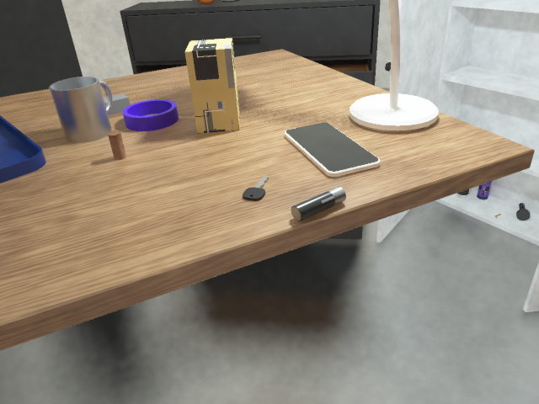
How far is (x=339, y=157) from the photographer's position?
1.937ft

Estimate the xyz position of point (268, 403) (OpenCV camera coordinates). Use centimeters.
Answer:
(-0.3, 53.0, 116.4)

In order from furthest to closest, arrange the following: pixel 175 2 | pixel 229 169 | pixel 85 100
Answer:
pixel 175 2
pixel 85 100
pixel 229 169

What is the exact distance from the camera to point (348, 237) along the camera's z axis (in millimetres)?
1721

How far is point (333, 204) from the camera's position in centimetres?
49.4

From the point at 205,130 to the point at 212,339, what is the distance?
0.844m

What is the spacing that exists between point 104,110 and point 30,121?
19.2 centimetres

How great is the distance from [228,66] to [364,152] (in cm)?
24.1

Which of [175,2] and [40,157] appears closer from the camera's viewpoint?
[40,157]

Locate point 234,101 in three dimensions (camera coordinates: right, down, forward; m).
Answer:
(-0.054, -0.156, 0.689)

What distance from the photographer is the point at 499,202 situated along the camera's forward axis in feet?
6.177

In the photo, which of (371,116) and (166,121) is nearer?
(371,116)

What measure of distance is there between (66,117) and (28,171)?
0.112 metres

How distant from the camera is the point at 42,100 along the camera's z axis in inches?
36.04

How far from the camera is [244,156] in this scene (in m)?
0.629

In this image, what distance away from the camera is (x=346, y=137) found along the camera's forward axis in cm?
64.5

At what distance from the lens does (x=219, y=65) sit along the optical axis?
25.94 inches
